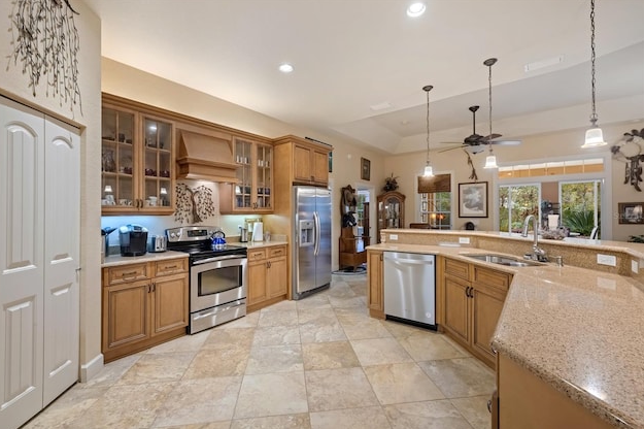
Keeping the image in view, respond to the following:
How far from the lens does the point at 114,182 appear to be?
290cm

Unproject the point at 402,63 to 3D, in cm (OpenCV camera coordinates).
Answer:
(86, -162, 305)

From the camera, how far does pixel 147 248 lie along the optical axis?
324 cm

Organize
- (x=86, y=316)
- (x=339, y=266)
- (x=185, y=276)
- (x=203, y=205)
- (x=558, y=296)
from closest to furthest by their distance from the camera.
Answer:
(x=558, y=296)
(x=86, y=316)
(x=185, y=276)
(x=203, y=205)
(x=339, y=266)

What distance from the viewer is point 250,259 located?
3.84m

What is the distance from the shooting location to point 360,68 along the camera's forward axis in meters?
3.15

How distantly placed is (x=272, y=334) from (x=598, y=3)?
413 centimetres

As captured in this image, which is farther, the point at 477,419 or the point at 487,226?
the point at 487,226

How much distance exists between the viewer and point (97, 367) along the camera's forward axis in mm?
2341

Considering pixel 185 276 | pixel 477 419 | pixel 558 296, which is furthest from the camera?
pixel 185 276

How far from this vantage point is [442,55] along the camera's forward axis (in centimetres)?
290

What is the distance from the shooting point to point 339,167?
628 centimetres

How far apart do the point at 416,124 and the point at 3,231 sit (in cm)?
663

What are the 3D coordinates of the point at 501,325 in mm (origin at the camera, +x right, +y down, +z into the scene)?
(711, 440, 1123)

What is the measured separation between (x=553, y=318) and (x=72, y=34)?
11.4 ft

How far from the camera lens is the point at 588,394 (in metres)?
0.66

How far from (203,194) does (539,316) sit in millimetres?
3731

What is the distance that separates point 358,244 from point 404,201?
217 centimetres

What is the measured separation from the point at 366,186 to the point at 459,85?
377 cm

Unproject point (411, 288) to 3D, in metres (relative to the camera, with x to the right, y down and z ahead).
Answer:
(1.05, 0.87, 3.32)

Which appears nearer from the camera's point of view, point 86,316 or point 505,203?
point 86,316

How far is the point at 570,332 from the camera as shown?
104 cm

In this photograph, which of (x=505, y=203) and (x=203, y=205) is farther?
(x=505, y=203)
